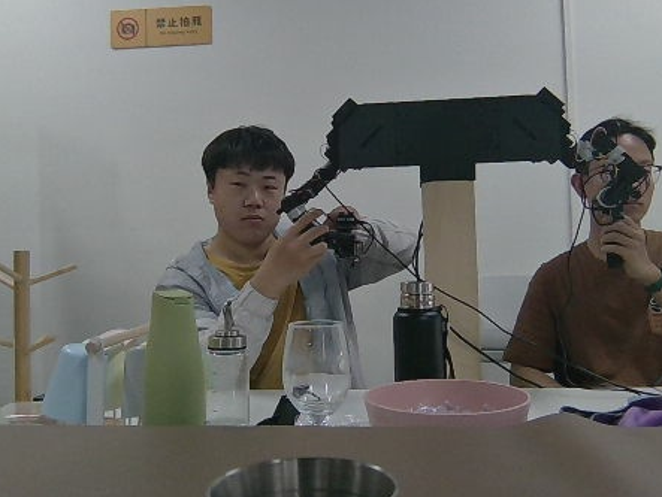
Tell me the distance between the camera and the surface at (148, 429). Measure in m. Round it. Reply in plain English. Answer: Roughly 0.7 m.
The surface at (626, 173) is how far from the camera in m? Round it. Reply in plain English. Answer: It's 1.3 m away.
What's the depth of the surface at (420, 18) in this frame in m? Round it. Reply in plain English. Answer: About 2.6 m.
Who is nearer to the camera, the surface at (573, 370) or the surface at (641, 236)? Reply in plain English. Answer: the surface at (641, 236)
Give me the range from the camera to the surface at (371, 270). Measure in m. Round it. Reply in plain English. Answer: Close to 1.6 m.
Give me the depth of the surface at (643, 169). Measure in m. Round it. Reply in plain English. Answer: Its depth is about 1.3 m.
